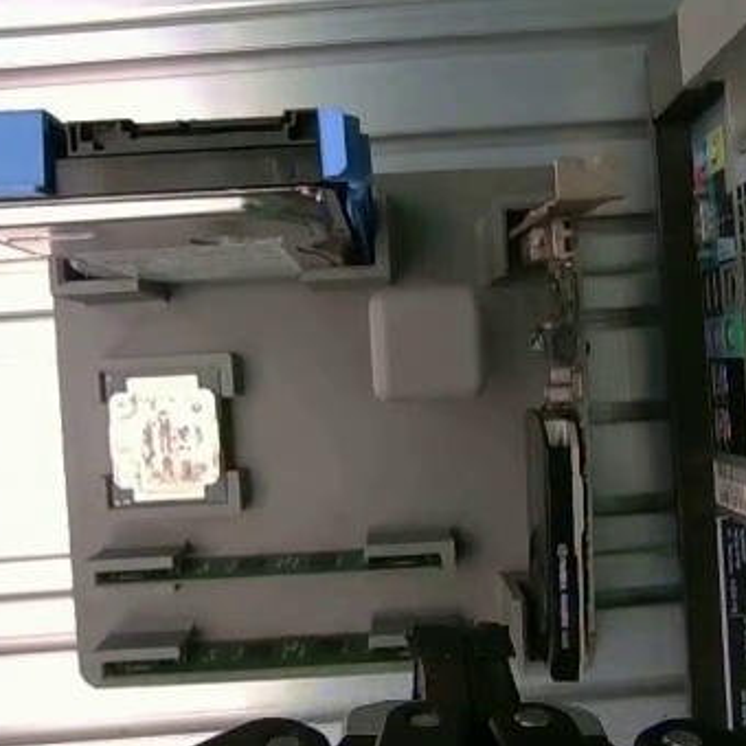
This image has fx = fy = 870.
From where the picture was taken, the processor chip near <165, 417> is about 34.4 cm away.
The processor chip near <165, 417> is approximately 4.4 cm in width.
